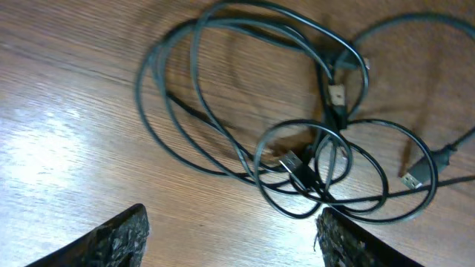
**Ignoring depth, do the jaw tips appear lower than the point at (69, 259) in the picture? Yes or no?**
No.

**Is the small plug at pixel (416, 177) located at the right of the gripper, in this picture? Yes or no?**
Yes.

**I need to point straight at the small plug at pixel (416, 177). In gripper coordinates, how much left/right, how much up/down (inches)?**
right: 5.9, down: 1.9

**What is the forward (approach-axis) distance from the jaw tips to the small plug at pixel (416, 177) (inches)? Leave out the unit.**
3.6

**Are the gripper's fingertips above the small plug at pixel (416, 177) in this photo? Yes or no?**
No.

